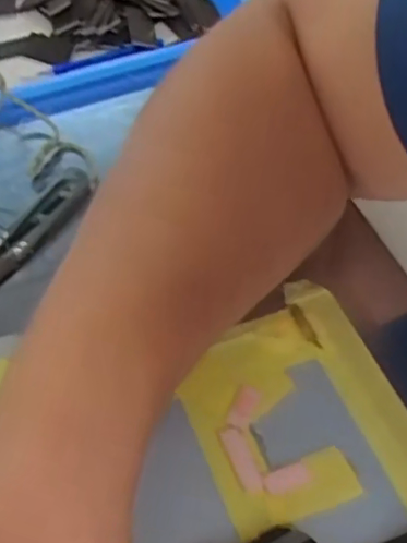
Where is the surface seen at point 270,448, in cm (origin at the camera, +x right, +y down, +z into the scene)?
(3.1, 8.2, 27.8)

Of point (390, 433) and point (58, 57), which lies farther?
point (58, 57)

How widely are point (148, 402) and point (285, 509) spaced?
9.7cm

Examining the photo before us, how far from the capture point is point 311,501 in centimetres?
26.1

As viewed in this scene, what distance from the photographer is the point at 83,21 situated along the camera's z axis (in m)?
0.482

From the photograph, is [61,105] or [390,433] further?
[61,105]

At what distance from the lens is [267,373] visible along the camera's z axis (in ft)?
0.993

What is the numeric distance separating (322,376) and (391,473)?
2.19 inches

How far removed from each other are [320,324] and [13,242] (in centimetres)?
17.6

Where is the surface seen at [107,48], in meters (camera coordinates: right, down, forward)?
(-0.071, -0.162, 0.475)

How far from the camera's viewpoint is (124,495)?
0.189 metres

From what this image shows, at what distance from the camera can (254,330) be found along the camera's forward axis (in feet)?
1.034

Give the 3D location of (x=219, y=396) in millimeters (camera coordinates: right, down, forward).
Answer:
(8, 61, 292)

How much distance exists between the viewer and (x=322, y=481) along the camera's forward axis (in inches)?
10.46

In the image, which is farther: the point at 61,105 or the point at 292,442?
the point at 61,105

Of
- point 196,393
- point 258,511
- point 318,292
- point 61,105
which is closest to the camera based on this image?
point 258,511

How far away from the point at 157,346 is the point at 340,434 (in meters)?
0.115

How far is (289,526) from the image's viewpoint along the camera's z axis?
10.06 inches

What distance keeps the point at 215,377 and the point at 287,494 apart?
0.216 feet

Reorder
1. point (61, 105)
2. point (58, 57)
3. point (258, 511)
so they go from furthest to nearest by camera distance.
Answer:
point (58, 57) > point (61, 105) > point (258, 511)

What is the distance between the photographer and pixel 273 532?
0.251 meters

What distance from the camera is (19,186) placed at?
38.5 centimetres
